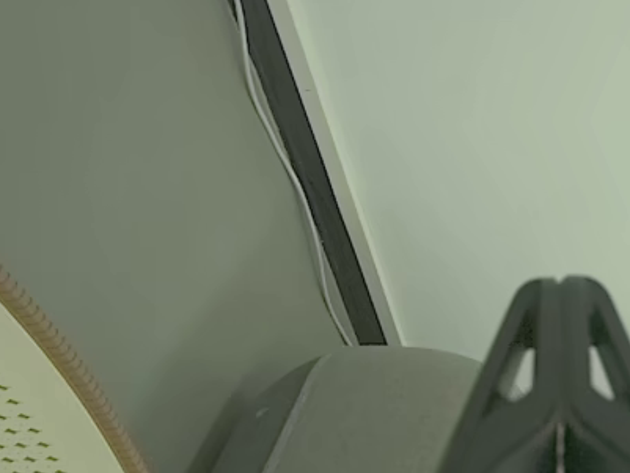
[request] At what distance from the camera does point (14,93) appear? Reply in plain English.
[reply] Approximately 63.9 cm.
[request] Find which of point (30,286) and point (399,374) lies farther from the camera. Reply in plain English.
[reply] It would be point (399,374).
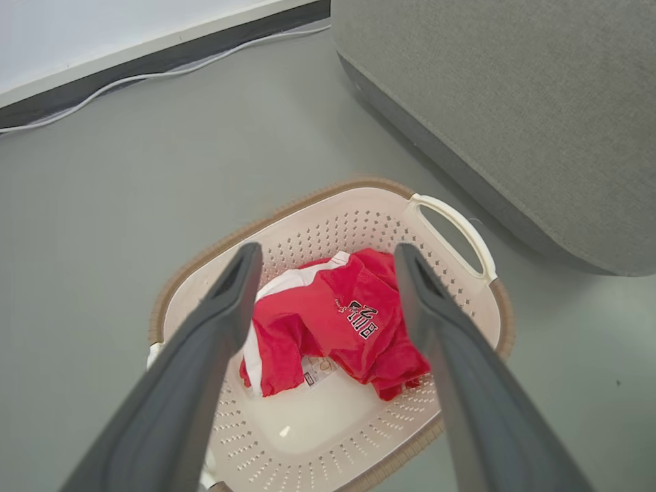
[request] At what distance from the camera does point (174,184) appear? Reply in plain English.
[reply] Approximately 51.3 cm.
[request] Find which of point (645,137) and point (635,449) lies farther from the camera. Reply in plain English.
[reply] It would be point (635,449).
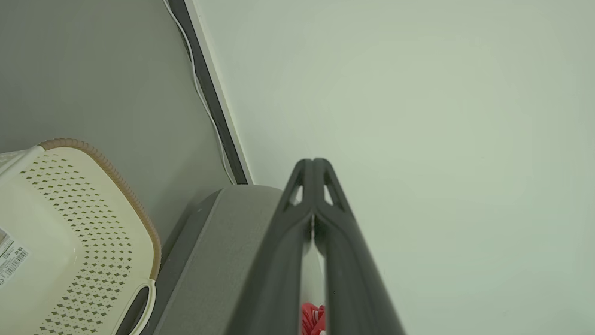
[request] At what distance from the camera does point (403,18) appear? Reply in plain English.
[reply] Approximately 65.3 cm.
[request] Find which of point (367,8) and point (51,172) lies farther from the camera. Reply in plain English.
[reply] It would be point (367,8).
